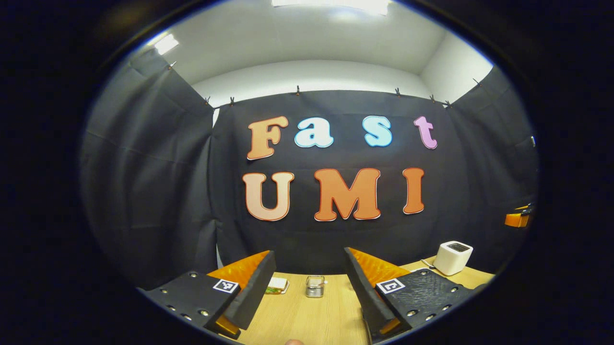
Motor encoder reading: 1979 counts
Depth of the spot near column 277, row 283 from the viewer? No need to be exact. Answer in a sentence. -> The camera is 502mm from the spot near column 277, row 283.
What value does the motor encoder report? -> 1979 counts
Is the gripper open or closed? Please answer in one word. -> Open
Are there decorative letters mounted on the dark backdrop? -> Yes, there are decorative letters mounted on the dark backdrop.
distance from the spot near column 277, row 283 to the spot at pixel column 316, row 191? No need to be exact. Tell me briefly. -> Close to 560mm.
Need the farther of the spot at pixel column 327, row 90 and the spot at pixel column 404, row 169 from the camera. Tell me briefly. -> the spot at pixel column 327, row 90
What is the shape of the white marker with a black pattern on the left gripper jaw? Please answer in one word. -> Square
